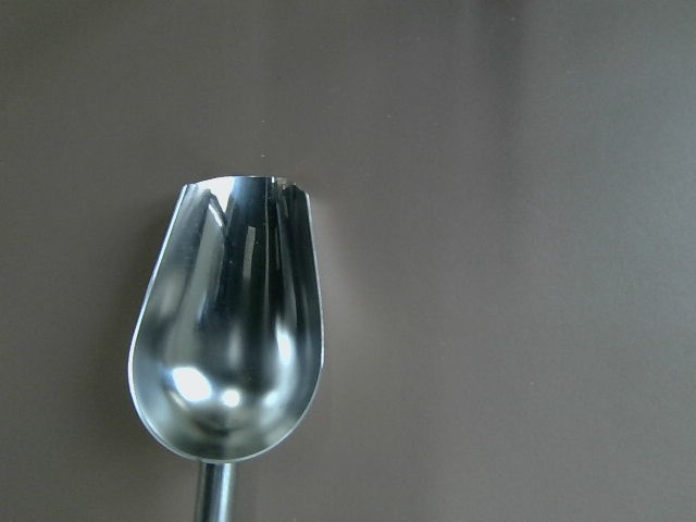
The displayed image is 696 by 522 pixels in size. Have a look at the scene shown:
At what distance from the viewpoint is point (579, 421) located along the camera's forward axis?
10.14 inches

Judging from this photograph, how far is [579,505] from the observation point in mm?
256

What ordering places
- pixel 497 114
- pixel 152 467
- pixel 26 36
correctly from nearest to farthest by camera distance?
1. pixel 497 114
2. pixel 152 467
3. pixel 26 36

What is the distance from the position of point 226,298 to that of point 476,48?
18.9 cm

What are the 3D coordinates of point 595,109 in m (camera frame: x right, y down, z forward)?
(0.128, -0.078, 0.261)

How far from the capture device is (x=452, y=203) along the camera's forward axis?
0.27 m

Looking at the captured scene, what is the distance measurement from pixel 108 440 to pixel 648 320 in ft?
1.00

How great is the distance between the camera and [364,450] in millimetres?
273

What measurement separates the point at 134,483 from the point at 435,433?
0.18 meters

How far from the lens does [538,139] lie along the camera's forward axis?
0.869 ft

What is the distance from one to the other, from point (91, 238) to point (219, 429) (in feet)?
0.46

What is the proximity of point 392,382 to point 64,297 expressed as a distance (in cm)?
20.0

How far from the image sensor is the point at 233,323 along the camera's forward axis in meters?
0.26

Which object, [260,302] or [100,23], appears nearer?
[260,302]

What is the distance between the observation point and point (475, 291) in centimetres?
26.7

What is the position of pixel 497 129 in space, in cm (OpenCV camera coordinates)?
(7.9, -6.9, 26.8)

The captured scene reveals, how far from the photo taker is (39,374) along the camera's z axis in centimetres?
30.2

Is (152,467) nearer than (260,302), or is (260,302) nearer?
(260,302)

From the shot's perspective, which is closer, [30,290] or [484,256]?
[484,256]

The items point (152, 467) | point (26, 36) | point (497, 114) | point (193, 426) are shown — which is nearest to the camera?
point (193, 426)

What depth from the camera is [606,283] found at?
0.846ft

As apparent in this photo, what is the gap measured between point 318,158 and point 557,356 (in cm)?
16.6

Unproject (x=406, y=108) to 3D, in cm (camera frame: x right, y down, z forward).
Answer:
(3.1, -8.3, 27.5)
